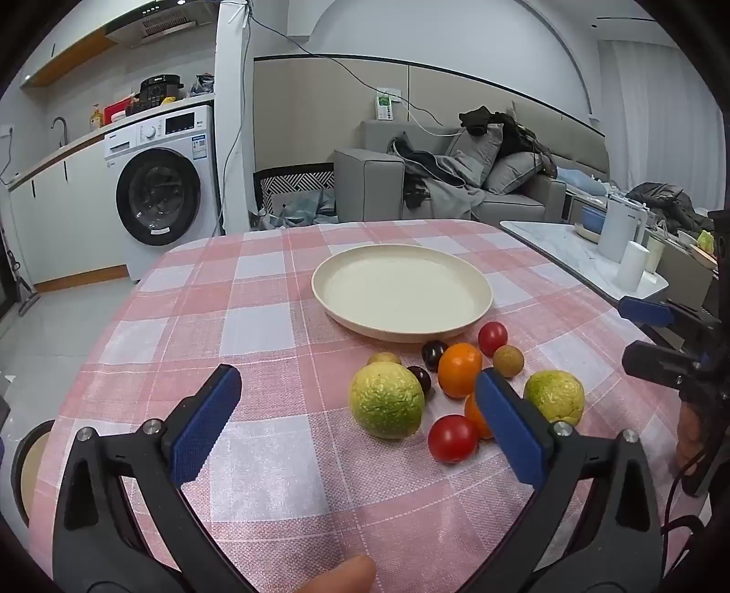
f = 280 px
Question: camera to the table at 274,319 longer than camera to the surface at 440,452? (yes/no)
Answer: yes

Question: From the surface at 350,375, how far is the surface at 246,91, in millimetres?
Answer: 1474 mm

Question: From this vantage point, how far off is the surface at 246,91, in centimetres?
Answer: 108.7 cm

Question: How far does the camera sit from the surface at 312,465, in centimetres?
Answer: 14.6 cm

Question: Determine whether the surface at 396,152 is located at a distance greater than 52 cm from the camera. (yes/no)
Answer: yes

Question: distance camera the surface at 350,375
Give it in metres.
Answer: 0.216 m

